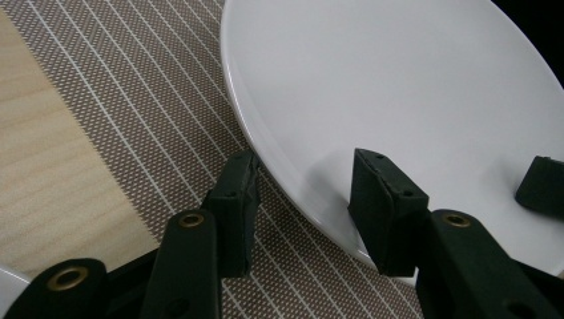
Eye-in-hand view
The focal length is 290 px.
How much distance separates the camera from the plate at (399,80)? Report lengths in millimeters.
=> 162 millimeters
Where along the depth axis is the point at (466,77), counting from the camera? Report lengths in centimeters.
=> 18.2 centimeters
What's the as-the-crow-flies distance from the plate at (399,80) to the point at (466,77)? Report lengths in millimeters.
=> 55 millimeters
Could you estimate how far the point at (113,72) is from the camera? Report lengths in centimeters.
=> 15.2 centimeters
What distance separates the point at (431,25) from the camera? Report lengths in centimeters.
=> 18.7 centimeters
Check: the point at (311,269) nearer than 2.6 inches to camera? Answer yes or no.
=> no
